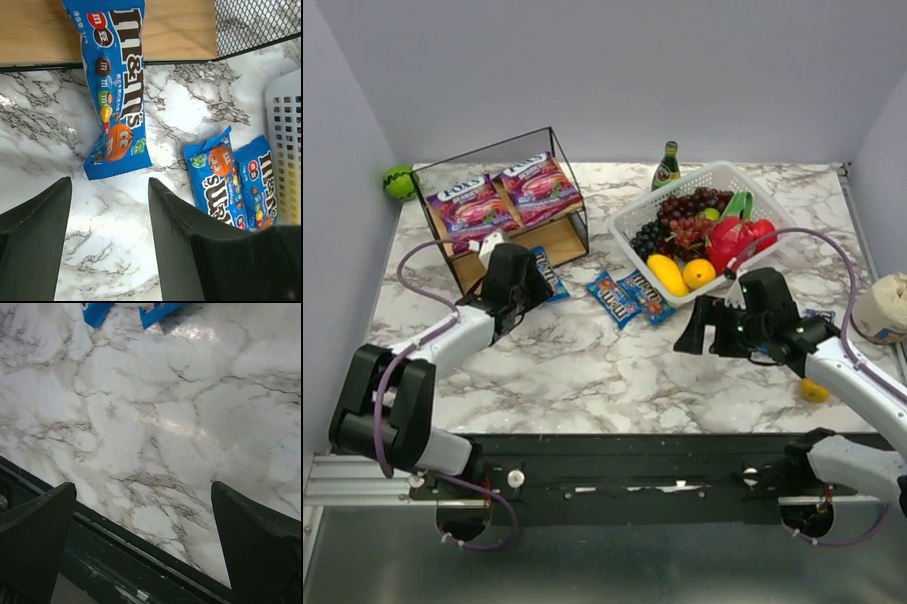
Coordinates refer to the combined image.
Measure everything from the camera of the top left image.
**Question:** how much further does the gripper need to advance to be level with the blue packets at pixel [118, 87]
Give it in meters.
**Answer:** 0.056

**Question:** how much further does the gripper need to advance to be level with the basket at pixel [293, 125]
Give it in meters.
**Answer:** 0.101

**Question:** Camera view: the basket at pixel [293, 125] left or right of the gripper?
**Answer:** right

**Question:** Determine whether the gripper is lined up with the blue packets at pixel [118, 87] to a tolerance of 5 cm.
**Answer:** Yes.

